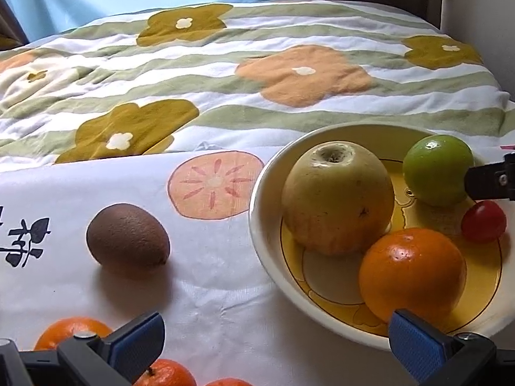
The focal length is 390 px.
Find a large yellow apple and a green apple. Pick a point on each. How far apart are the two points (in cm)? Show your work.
Large yellow apple: pixel (338, 199), depth ≈ 21.9 cm
Green apple: pixel (438, 170), depth ≈ 25.8 cm
Difference across the image ≈ 8.3 cm
Depth difference = 25.8 − 21.9 = 3.9 cm
Straight-line distance = √(difference across the image² + depth difference²) = √(8.3² + 3.9²) = 9.2 cm
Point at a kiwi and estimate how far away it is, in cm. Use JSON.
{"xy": [128, 235], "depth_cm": 24.0}
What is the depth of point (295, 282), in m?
0.237
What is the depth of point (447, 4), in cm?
116.2
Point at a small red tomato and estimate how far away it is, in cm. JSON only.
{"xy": [484, 221], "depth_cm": 24.6}
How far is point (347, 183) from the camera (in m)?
0.220
